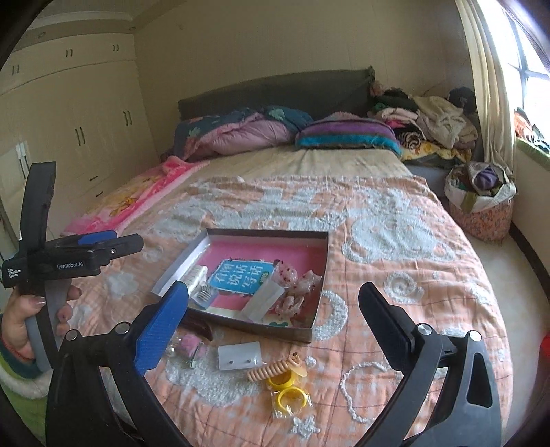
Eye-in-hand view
Question: What's the depth of point [114, 304] in this frame? Use a full sentence.
Answer: Looking through the camera, point [114, 304] is about 35.7 centimeters away.

Question: What's the depth of point [121, 178] in this frame? Use a full sentence.
Answer: Looking through the camera, point [121, 178] is about 213.4 centimeters away.

Question: What's the depth of point [312, 133] in this frame? Use a full sentence.
Answer: Looking through the camera, point [312, 133] is about 115.9 centimeters away.

Question: What's the depth of point [421, 307] in this frame? Use a full sentence.
Answer: Looking through the camera, point [421, 307] is about 26.3 centimeters away.

Question: What's the depth of point [140, 163] in this frame? Use a full sentence.
Answer: Looking through the camera, point [140, 163] is about 239.7 centimeters away.

Question: What's the depth of point [270, 48] in this frame? Use a full sentence.
Answer: Looking through the camera, point [270, 48] is about 167.7 centimeters away.

Question: How far is it from point [270, 48] over to point [121, 178]? Use a full sentence.
Answer: Measured in 3D, the distance from point [270, 48] to point [121, 178] is 234.8 centimeters.

